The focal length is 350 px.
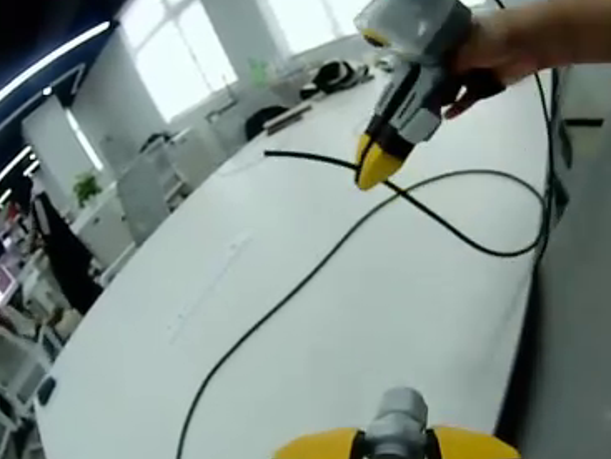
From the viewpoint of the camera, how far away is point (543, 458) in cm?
18.4

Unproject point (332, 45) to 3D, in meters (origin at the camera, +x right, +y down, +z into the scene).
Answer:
(0.124, -1.375, 2.381)

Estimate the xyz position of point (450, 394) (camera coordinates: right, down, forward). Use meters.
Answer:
(0.138, 0.164, 0.299)

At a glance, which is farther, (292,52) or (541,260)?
(292,52)

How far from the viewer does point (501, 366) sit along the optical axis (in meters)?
0.292

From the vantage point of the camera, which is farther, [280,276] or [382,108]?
[280,276]

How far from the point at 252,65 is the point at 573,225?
3038mm

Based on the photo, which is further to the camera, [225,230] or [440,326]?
[225,230]

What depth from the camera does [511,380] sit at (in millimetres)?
284

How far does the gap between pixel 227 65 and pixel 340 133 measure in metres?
2.528

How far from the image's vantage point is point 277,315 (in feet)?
1.725

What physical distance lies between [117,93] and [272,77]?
9.358 feet

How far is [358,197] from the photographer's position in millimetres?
686

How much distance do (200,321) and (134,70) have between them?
4308mm

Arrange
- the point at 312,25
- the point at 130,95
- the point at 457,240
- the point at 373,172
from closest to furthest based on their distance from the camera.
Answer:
the point at 373,172, the point at 457,240, the point at 312,25, the point at 130,95

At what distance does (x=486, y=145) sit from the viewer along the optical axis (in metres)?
0.633

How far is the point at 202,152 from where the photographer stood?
3.365 meters

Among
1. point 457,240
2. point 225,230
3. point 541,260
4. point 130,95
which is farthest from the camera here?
point 130,95

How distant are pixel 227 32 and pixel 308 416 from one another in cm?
319.3

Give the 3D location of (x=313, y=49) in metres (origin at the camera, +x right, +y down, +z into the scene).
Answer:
(-0.008, -1.390, 2.474)

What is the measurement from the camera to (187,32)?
9.909ft

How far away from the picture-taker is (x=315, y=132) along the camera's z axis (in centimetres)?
116.6

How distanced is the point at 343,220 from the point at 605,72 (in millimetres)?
2122
